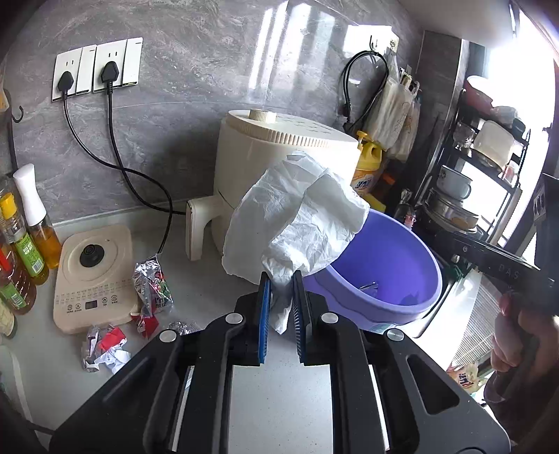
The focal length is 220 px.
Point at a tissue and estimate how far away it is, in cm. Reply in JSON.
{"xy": [299, 216], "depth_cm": 11.9}
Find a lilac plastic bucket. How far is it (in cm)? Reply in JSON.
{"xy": [385, 254], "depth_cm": 32.3}
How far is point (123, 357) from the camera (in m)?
0.178
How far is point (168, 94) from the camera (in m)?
0.294
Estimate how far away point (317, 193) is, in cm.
12.2
